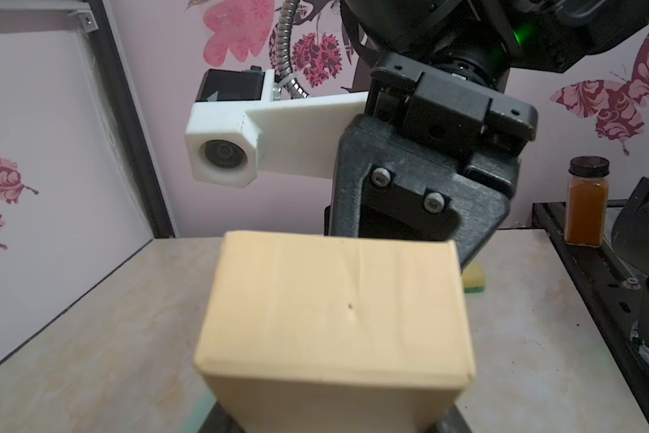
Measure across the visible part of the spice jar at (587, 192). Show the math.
Real size ~ 11.6 cm
Edge pixels: (583, 244), (590, 156)
Apparent size = sqrt((590 - 583)**2 + (244 - 156)**2) = 88 px
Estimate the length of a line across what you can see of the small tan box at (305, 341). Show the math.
Real size ~ 4.8 cm
Edge pixels: (200, 336), (472, 351)
Apparent size = sqrt((472 - 200)**2 + (351 - 336)**2) = 272 px
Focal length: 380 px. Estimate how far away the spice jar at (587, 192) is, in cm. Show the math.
Distance from the camera = focal length * real size / apparent size = 380 * 11.6 / 88 = 50.1 cm
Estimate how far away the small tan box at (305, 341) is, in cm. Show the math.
Distance from the camera = focal length * real size / apparent size = 380 * 4.8 / 272 = 6.7 cm
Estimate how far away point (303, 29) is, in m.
0.619
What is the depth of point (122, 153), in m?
0.758
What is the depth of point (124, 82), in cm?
71.5
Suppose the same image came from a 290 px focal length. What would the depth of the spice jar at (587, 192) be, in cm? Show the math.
Distance from the camera = focal length * real size / apparent size = 290 * 11.6 / 88 = 38.2 cm
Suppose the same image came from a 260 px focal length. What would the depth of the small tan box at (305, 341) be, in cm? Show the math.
Distance from the camera = focal length * real size / apparent size = 260 * 4.8 / 272 = 4.6 cm
